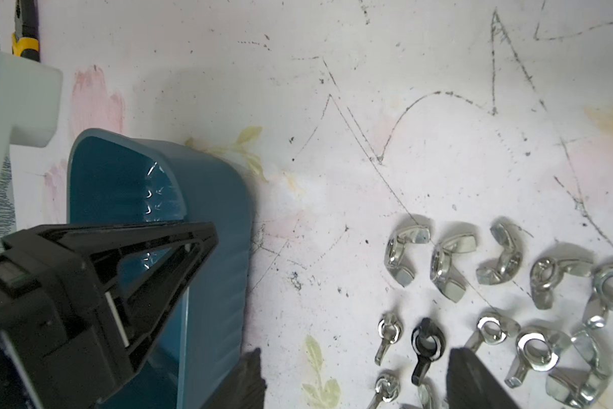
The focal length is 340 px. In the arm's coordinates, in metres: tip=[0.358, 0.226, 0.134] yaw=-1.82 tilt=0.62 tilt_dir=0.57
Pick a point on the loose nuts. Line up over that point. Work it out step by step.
Loose nuts: at (485, 334)
Where the gripper would land: (441, 266)
Gap right in the image ≈ 0.022 m
Gap up in the image ≈ -0.038 m
Image right, in the arm's axes = (cos(yaw), sin(yaw)) = (cos(-1.82), sin(-1.82)) = (-0.247, -0.969)
Image up, in the arm's axes = (-sin(yaw), cos(yaw)) = (0.969, -0.247)
Move = gap right · image right + gap up · image up = 0.022 · (-0.247, -0.969) + (-0.038) · (0.969, -0.247) = (-0.042, -0.012) m
Target = tip + move = (0.358, 0.226) + (-0.042, -0.012) = (0.316, 0.214) m
Distance to move = √((-0.042)² + (-0.012)²) = 0.044 m
Already lined up (within 0.02 m)? 0.044 ≥ 0.02, so no
